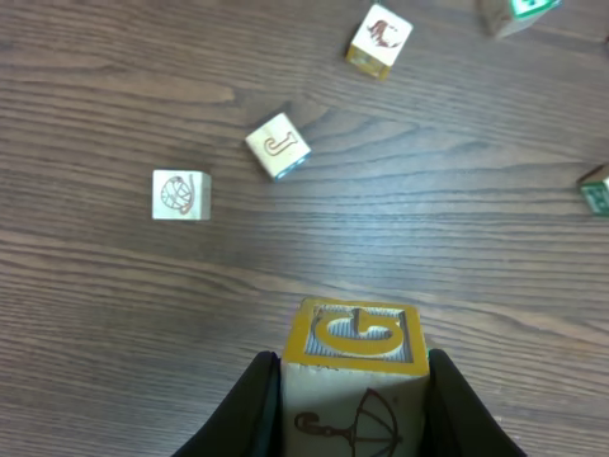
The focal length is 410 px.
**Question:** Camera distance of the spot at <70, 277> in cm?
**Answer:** 29.0 centimetres

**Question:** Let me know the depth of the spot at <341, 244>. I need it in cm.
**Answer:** 29.3 centimetres

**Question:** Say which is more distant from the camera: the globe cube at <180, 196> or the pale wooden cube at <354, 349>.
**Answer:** The globe cube

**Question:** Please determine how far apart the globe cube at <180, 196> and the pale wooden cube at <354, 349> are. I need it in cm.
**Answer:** 19.9 centimetres

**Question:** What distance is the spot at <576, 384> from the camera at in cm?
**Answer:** 29.8 centimetres

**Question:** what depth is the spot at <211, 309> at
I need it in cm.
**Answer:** 29.2 centimetres

